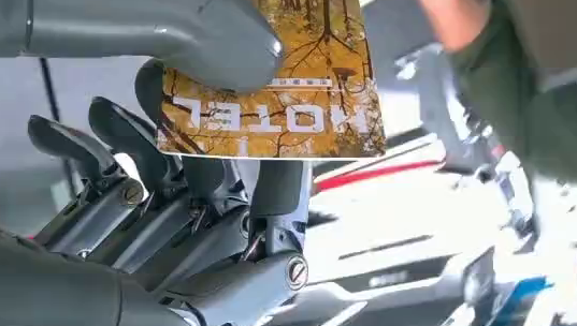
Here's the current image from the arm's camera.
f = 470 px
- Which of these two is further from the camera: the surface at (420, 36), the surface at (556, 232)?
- It would be the surface at (420, 36).
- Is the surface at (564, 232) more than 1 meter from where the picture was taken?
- yes
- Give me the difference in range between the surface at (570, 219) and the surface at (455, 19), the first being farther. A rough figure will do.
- Just about 1.1 meters.
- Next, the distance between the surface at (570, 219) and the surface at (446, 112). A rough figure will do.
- roughly 1.7 meters
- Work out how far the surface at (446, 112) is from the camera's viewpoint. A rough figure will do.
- 3.3 meters.
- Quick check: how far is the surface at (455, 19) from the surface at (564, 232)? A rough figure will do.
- Estimated: 1.5 meters.
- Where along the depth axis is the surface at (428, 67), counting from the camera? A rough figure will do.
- Close to 3.4 meters.
